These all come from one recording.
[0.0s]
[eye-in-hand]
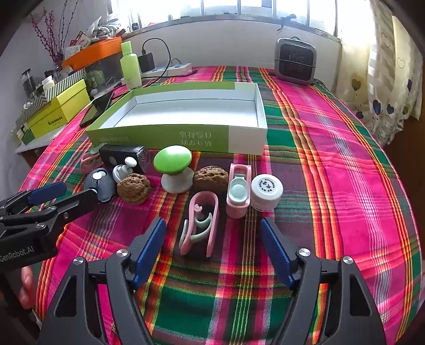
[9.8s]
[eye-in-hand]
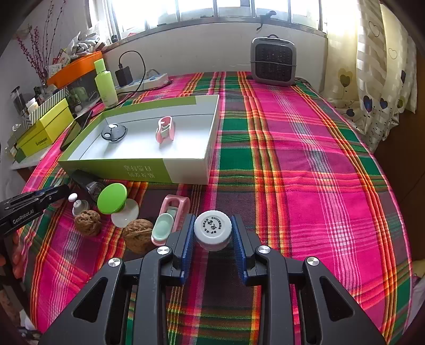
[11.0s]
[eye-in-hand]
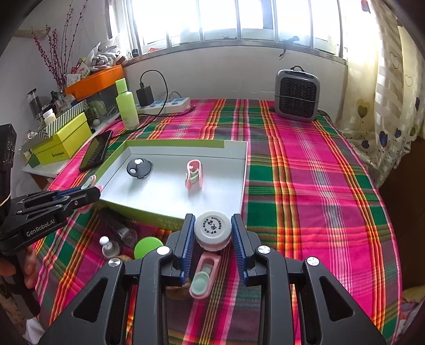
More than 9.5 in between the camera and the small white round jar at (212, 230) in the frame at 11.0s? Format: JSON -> {"estimate": false}
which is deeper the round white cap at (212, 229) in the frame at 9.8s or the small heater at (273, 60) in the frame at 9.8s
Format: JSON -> {"estimate": "small heater"}
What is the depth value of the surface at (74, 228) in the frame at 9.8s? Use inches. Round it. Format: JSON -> {"estimate_in": 5}
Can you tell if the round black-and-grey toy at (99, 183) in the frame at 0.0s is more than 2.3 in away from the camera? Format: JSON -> {"estimate": true}
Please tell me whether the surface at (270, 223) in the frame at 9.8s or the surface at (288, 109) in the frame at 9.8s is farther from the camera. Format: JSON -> {"estimate": "surface at (288, 109) in the frame at 9.8s"}
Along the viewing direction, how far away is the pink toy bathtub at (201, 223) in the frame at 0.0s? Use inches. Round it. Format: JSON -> {"estimate_in": 4}
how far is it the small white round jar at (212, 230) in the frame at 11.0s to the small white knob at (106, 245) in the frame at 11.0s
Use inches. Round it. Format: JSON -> {"estimate_in": 6}
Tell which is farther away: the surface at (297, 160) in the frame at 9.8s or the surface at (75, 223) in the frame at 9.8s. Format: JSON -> {"estimate": "surface at (297, 160) in the frame at 9.8s"}
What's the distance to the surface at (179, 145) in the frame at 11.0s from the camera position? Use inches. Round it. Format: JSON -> {"estimate_in": 11}
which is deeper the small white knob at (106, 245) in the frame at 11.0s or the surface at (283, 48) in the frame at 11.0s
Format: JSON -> {"estimate": "surface at (283, 48) in the frame at 11.0s"}
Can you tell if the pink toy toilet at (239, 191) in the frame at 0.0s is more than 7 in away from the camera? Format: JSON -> {"estimate": false}
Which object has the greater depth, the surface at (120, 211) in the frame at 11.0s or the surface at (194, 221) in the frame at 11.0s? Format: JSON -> {"estimate": "surface at (120, 211) in the frame at 11.0s"}
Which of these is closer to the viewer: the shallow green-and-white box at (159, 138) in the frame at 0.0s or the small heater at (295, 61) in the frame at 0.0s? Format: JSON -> {"estimate": "shallow green-and-white box"}
